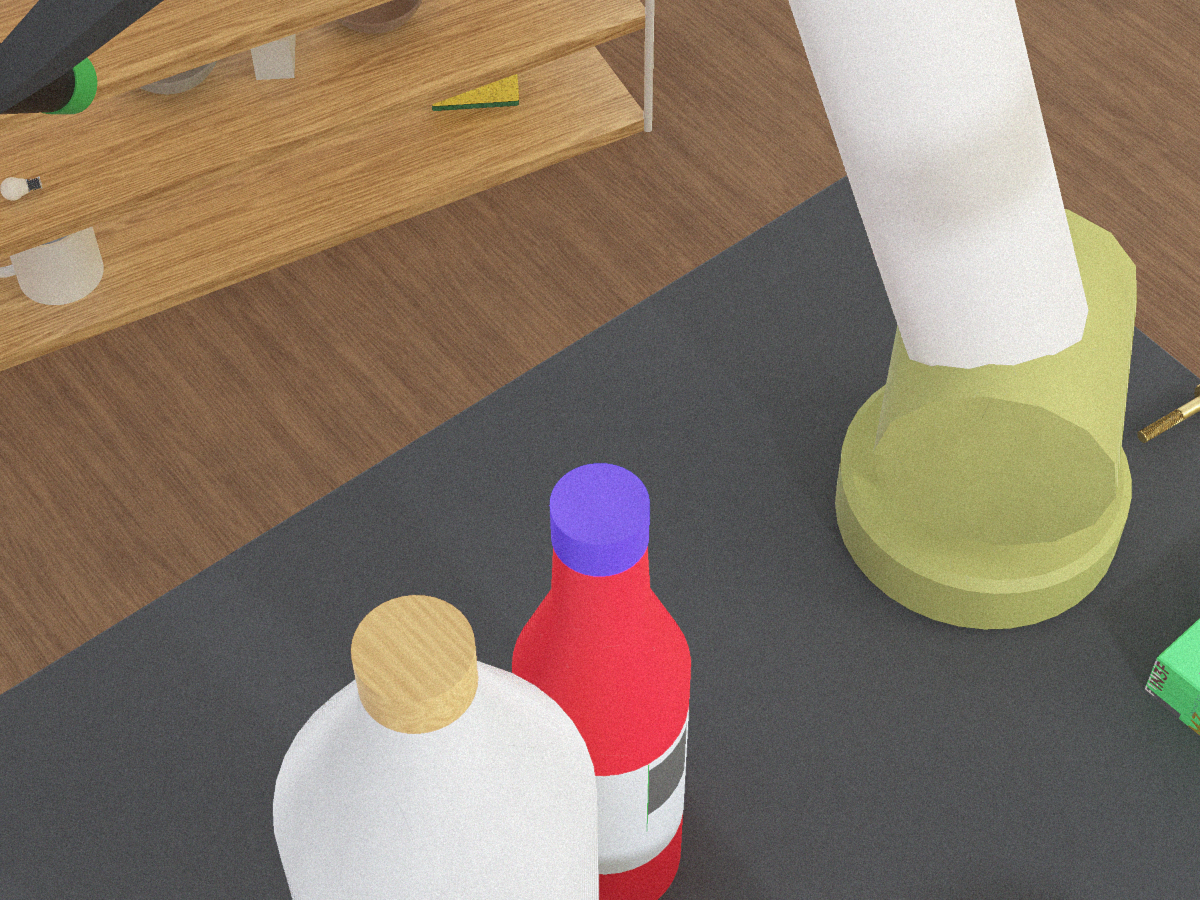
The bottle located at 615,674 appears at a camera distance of 67.9 cm.
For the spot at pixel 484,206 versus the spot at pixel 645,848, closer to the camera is the spot at pixel 645,848.
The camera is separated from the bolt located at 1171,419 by 93.4 cm.
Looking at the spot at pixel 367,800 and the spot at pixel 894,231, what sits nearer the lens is the spot at pixel 367,800.
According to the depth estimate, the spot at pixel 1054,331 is 78.2 cm from the camera.
